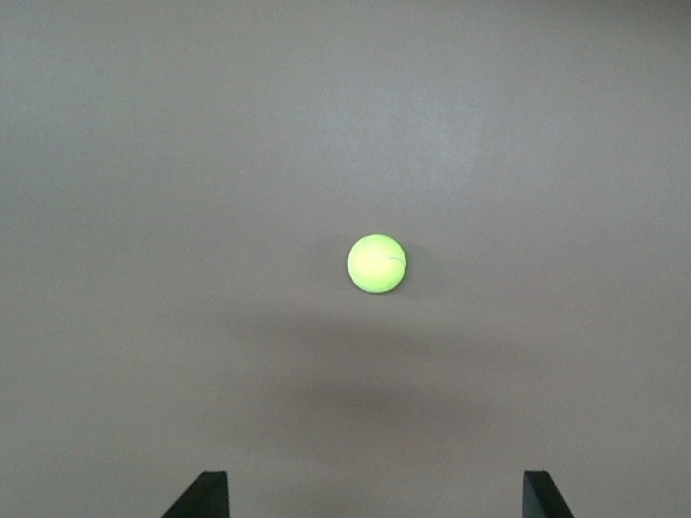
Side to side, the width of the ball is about 6.6 centimeters.
